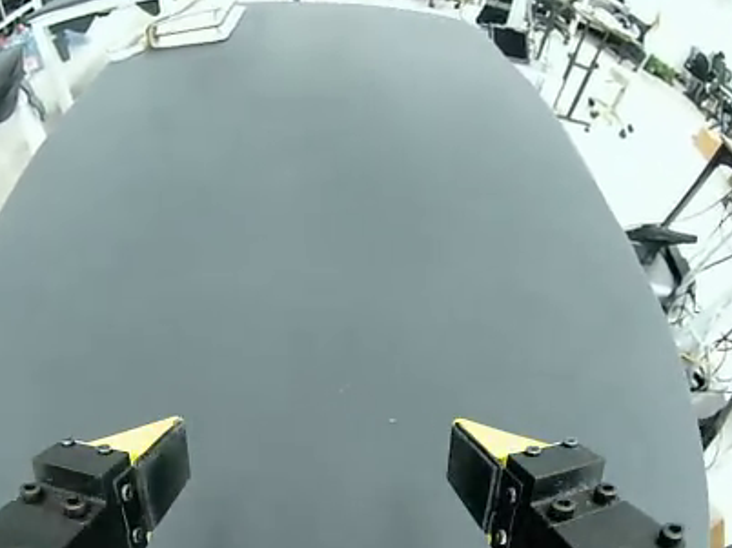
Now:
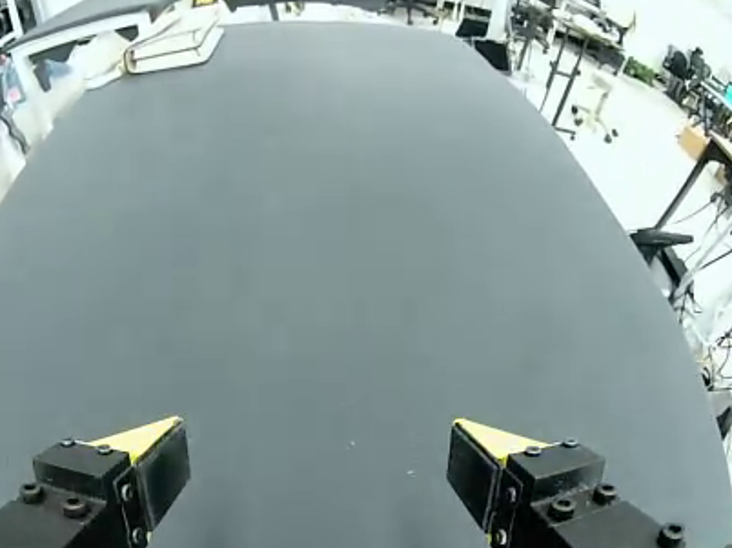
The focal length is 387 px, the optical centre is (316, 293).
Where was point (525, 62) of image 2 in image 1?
[544, 52]
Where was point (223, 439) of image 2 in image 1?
[232, 391]
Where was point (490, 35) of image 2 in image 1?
[510, 23]
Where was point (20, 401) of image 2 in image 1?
[44, 355]
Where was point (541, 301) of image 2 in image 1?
[533, 284]
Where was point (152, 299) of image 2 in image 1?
[172, 263]
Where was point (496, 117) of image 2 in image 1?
[505, 107]
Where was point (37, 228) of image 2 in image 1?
[62, 195]
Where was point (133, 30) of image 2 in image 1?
[155, 3]
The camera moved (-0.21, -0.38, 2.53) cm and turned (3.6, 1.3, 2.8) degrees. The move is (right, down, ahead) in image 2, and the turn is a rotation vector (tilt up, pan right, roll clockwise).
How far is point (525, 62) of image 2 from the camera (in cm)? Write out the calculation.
Same point in image 1: (544, 52)
Lens distortion: too large to triangulate
Depth ~ 184.2 cm
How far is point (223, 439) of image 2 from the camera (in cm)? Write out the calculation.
Same point in image 1: (232, 391)
Lens distortion: too large to triangulate
Depth ~ 20.3 cm
